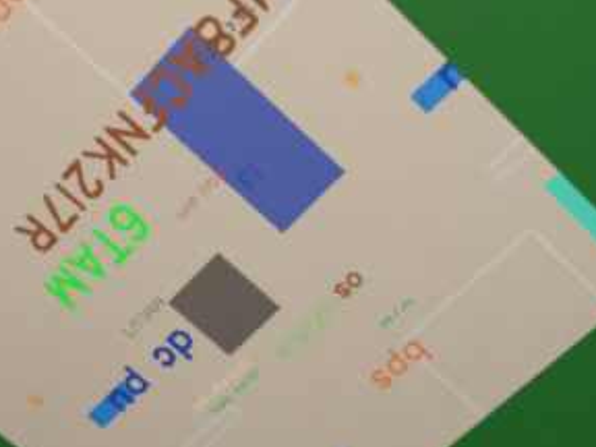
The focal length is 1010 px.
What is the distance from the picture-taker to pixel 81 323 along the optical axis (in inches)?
14.06

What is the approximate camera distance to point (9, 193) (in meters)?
0.344

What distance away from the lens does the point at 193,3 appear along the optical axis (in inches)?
12.08

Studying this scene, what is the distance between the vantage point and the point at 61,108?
0.329 m

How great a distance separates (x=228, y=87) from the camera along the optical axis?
0.314m
